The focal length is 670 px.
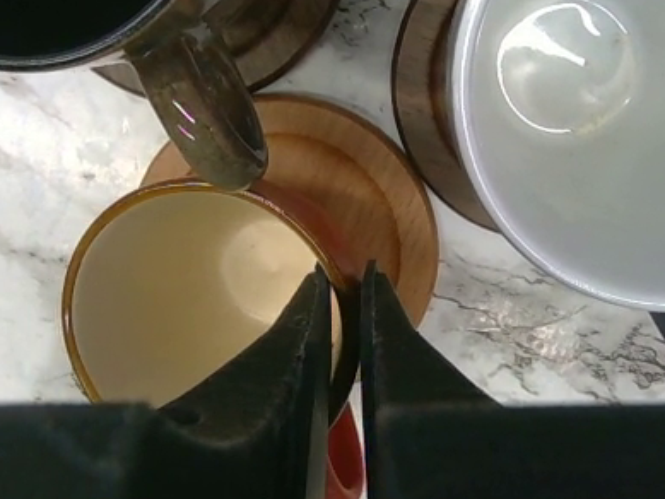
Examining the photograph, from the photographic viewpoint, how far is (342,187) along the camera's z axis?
188 mm

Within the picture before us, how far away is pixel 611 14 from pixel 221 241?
110 mm

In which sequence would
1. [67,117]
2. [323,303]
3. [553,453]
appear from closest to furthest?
[553,453] → [323,303] → [67,117]

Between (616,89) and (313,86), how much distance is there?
0.268 feet

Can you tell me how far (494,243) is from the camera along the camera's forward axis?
0.19m

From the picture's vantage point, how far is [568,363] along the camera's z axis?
0.20m

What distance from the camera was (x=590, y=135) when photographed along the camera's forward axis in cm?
16.8

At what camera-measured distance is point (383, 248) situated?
0.628 ft

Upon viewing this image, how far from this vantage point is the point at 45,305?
8.53 inches

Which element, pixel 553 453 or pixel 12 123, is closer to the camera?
pixel 553 453

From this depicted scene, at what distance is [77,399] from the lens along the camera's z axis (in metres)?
0.22

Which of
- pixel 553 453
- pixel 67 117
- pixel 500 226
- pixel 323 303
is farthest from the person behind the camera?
pixel 67 117

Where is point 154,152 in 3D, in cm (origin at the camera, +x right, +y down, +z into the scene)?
(-5.2, -2.8, 19.9)

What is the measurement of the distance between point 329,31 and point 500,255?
0.08 meters

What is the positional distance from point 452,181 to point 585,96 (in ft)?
0.14

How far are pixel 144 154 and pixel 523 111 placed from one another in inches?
4.31

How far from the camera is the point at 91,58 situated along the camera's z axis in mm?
101

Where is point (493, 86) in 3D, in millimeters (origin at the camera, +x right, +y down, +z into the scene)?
(42, -42, 169)

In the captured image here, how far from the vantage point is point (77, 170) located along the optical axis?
8.01 inches

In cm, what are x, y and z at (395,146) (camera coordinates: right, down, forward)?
(1.8, -2.9, 18.7)

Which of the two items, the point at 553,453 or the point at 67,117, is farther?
the point at 67,117

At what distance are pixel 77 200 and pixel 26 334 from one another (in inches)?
1.89
